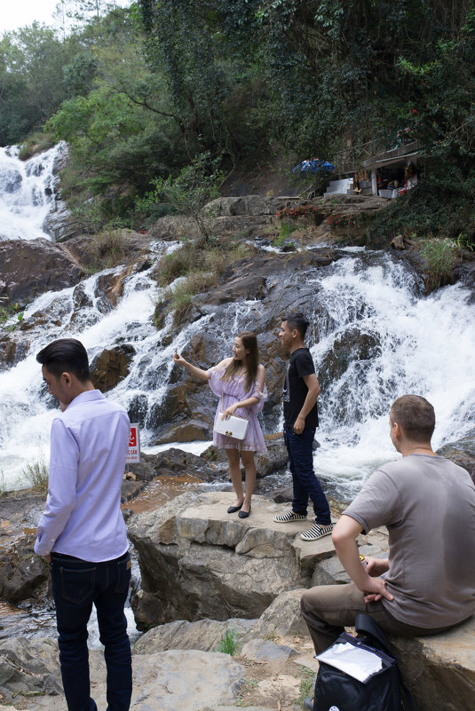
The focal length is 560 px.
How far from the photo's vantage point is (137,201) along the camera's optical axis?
68.0 ft

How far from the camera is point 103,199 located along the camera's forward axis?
83.3ft

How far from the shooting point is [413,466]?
7.52 feet

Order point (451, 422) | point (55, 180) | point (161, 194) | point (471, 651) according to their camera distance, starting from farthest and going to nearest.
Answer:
point (55, 180) > point (161, 194) > point (451, 422) > point (471, 651)

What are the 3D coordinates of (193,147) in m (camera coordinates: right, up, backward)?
(-1.76, 8.41, -22.81)

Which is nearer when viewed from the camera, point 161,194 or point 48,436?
point 48,436

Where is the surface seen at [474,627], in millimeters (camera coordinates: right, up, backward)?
(976, -1118, -2318)

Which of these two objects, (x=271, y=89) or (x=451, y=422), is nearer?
(x=451, y=422)

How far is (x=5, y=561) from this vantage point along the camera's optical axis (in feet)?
18.2

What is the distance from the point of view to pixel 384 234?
1411 centimetres

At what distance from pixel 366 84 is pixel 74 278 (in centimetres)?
1031

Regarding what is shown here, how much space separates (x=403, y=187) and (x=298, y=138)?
19.8 feet

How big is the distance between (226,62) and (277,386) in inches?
626

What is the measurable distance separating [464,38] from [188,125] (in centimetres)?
1263

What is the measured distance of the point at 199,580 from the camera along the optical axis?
4609 millimetres

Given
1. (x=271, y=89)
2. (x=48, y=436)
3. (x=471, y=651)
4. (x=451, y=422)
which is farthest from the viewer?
(x=271, y=89)

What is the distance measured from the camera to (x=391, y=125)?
520 inches

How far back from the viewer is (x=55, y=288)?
59.1ft

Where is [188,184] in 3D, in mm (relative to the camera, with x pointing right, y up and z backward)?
(-1483, 5205, -17109)

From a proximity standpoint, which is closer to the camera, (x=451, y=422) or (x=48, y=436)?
(x=451, y=422)

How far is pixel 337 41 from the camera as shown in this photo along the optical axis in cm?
1259

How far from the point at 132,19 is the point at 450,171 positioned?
17.0 m

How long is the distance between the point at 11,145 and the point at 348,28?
2860 cm
